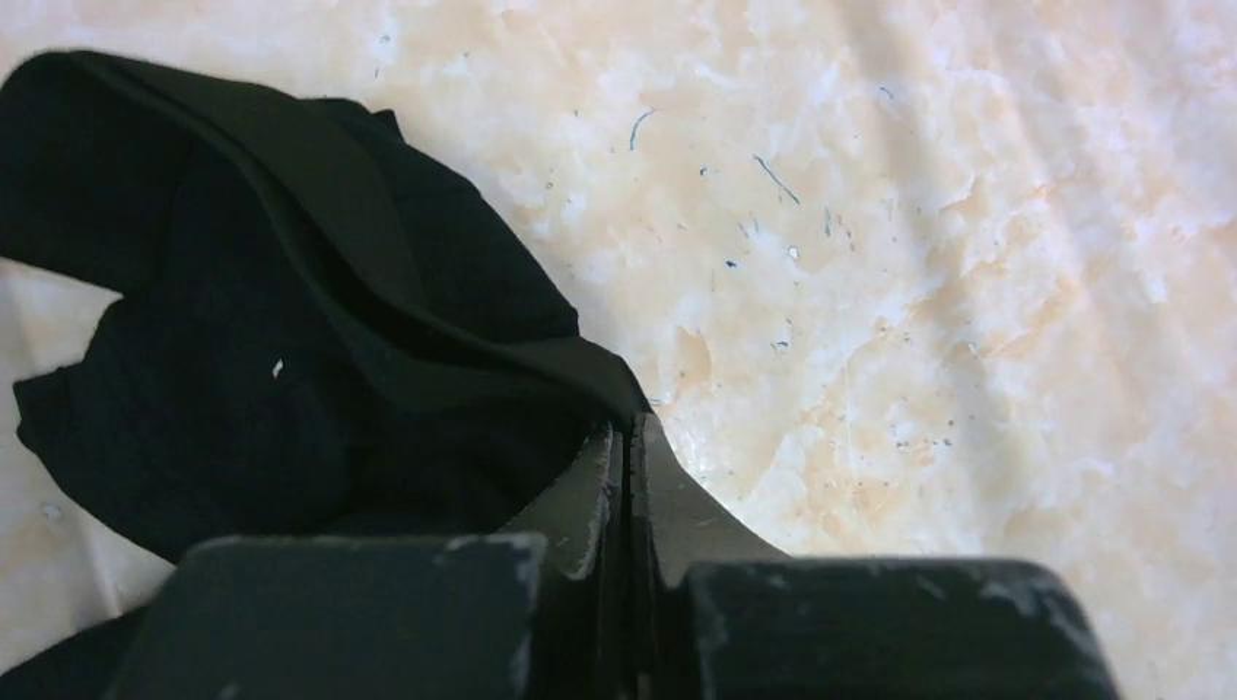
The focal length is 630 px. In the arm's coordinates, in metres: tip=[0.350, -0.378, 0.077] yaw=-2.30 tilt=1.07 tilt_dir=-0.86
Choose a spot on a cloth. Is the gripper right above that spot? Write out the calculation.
Cloth: pixel (337, 379)
Where the gripper would land: (585, 442)
Error right in the picture ≈ -0.074 m
Error up in the picture ≈ 0.015 m
Picture right, in the arm's axes = (cos(yaw), sin(yaw)) = (cos(-2.30), sin(-2.30)) = (-0.666, -0.746)
Picture up, in the arm's axes = (-sin(yaw), cos(yaw)) = (0.746, -0.666)
Move = error right * picture right + error up * picture up = -0.074 * (-0.666, -0.746) + 0.015 * (0.746, -0.666) = (0.060, 0.045) m
Goal = tip + move = (0.350, -0.378) + (0.060, 0.045) = (0.410, -0.333) m
Distance to move = sqrt(0.060^2 + 0.045^2) = 0.075 m
Lined up (within 0.02 m)? 0.075 >= 0.02, so no
